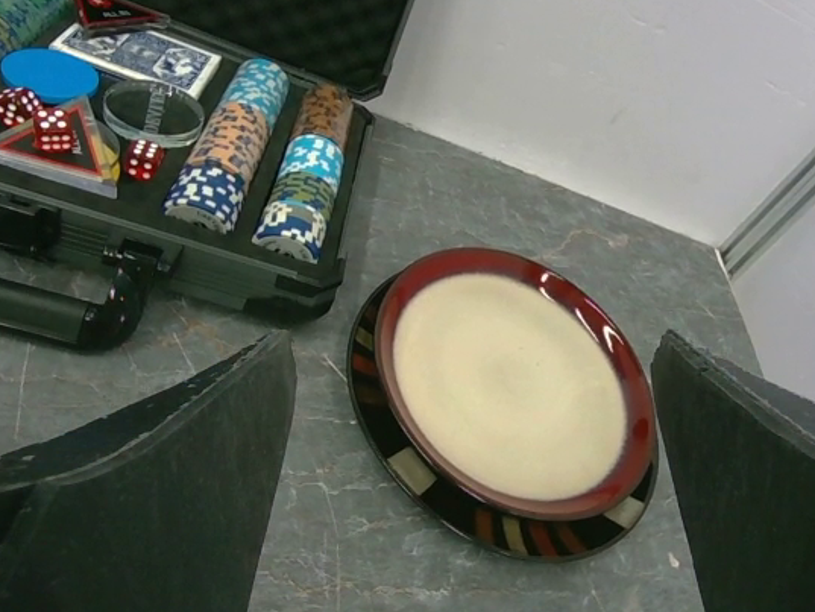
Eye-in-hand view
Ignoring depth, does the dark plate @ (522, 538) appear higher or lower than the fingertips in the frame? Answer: lower
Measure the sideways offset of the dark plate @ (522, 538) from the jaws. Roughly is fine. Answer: 1 in right
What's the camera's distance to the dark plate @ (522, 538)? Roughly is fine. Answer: approx. 14 in
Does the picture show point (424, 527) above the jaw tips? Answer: no
